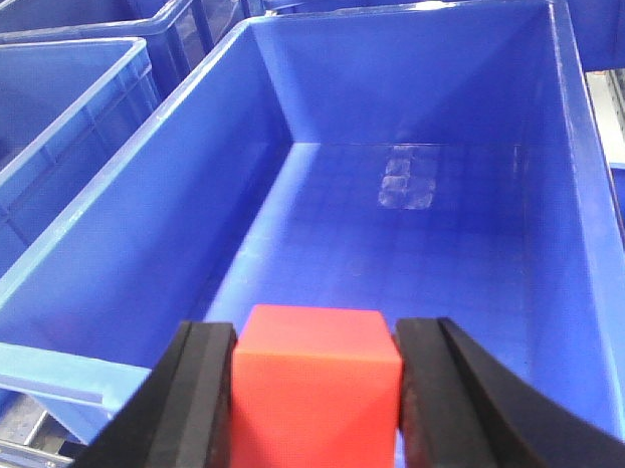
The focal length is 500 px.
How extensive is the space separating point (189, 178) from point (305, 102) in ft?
0.736

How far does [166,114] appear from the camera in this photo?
442 mm

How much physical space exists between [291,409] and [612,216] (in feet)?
0.830

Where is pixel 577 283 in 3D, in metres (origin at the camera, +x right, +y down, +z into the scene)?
(0.147, 0.028, 0.279)

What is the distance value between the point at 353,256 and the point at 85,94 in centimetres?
31.4

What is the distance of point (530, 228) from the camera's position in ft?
1.549

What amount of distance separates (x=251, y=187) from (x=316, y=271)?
164mm

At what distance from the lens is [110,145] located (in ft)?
1.734

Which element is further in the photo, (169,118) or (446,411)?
(169,118)

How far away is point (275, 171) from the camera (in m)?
0.643

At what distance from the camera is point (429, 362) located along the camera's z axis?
94mm

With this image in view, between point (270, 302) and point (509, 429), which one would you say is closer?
point (509, 429)

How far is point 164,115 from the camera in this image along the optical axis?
0.441 meters

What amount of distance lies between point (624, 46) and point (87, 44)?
66.2cm

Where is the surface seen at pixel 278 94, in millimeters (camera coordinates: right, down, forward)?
(-43, -181, 640)

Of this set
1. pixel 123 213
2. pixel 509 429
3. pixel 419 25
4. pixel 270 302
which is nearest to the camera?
pixel 509 429

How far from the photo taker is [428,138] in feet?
2.047

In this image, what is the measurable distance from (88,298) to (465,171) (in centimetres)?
42.1

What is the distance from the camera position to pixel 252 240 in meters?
0.548

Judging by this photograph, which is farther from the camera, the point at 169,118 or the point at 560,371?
the point at 169,118

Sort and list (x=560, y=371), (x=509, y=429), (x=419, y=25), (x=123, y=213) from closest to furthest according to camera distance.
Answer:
1. (x=509, y=429)
2. (x=560, y=371)
3. (x=123, y=213)
4. (x=419, y=25)

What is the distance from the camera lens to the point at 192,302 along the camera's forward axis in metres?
0.493

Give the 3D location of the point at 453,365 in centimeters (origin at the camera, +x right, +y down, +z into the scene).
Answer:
(2.6, 2.4, 9.3)
